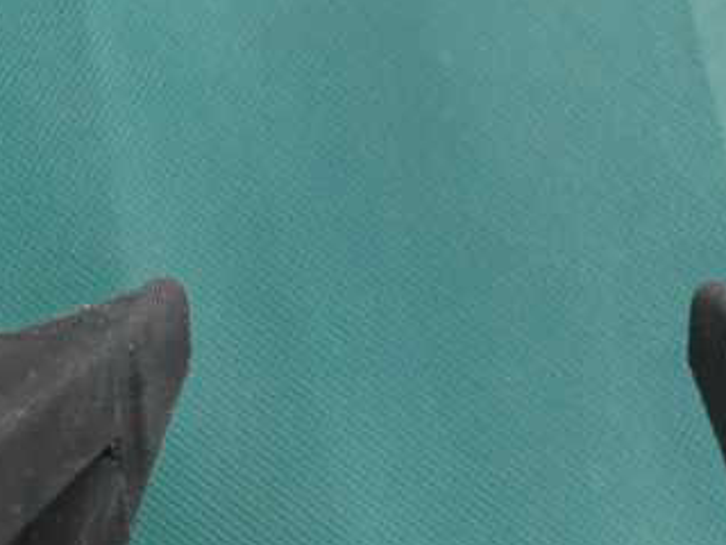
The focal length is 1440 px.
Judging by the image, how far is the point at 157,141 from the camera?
0.255 m

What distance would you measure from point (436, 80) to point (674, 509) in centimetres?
8.3

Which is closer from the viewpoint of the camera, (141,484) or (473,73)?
(141,484)

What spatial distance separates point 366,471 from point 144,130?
2.82 inches

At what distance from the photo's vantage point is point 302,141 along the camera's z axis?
0.252 metres

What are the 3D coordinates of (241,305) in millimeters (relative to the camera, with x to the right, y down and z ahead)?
(-21, 6, 249)

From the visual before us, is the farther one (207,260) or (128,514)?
(207,260)

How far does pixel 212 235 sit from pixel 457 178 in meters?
0.044

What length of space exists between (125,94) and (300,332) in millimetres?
53

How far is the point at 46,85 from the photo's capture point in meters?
0.259

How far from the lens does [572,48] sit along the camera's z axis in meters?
0.250

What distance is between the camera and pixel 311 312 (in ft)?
0.810

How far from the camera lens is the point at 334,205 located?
0.250 m

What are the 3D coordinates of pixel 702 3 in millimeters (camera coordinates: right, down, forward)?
(59, -47, 248)

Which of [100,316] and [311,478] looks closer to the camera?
[100,316]

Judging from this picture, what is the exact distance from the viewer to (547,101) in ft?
0.815

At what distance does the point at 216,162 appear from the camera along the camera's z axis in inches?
9.98

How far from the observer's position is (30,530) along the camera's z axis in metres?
0.139

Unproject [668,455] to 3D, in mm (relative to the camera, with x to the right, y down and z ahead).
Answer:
(50, 30, 236)

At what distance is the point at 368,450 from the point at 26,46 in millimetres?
95

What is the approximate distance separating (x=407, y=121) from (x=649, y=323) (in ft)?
0.178
